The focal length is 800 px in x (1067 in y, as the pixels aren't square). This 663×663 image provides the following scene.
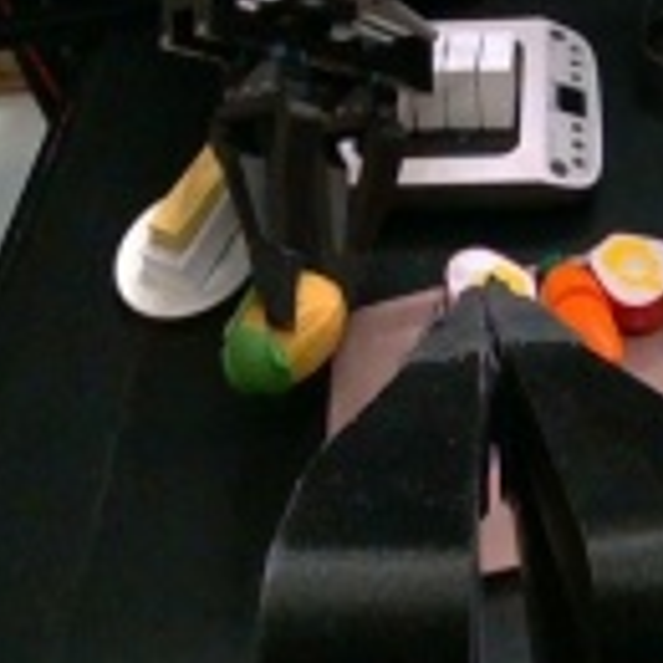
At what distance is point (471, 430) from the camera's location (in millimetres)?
95

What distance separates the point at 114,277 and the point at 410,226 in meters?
0.20

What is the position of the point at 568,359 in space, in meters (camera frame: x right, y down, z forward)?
(0.032, 0.003, 0.107)

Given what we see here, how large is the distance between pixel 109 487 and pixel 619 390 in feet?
1.31

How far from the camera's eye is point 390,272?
0.52 meters

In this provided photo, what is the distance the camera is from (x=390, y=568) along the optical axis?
76 mm

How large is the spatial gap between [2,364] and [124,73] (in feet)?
0.89

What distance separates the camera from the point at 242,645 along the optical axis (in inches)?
15.45

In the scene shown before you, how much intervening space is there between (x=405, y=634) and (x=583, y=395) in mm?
38

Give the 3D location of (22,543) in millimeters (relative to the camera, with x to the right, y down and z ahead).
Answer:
(-157, 80, 451)

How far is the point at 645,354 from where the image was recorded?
432 mm

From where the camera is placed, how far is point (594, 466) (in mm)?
84

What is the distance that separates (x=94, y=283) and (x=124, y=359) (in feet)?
0.23

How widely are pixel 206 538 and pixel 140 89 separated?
38.0 cm

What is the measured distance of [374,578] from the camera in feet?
0.25

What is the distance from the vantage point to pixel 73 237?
599 mm

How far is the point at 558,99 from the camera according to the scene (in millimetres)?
537

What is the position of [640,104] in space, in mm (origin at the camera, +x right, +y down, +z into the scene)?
(233, -128, 573)
